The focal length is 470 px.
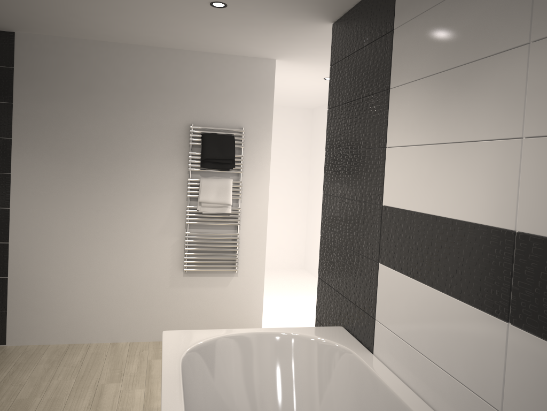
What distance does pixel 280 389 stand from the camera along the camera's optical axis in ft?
8.01

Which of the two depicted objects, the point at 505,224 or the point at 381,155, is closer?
the point at 505,224

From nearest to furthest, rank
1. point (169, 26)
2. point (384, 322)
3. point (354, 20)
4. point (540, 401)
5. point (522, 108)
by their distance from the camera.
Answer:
1. point (540, 401)
2. point (522, 108)
3. point (384, 322)
4. point (354, 20)
5. point (169, 26)

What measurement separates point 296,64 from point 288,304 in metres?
2.73

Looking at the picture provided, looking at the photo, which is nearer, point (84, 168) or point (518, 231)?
point (518, 231)

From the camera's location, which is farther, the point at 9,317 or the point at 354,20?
the point at 9,317

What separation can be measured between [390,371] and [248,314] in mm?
2324

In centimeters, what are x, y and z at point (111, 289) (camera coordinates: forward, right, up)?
(402, -137, -85)

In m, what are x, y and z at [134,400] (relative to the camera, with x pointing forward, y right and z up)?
(3.09, -0.91, -1.37)

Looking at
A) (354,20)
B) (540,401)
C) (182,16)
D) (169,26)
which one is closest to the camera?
(540,401)

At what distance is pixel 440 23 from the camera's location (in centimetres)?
187

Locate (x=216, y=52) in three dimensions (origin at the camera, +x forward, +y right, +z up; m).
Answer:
(4.10, -0.49, 1.19)

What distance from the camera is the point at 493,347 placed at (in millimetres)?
1495

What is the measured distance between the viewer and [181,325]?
4172mm

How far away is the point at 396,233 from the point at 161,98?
8.54 ft

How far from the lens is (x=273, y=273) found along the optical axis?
7.11 m

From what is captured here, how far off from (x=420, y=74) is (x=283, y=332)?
149cm

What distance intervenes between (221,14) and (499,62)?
1995 millimetres

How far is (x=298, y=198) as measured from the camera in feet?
24.5

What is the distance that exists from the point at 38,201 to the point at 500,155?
3538 mm

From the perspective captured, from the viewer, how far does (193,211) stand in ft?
13.4

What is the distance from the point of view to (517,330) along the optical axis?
55.0 inches

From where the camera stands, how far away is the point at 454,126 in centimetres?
175
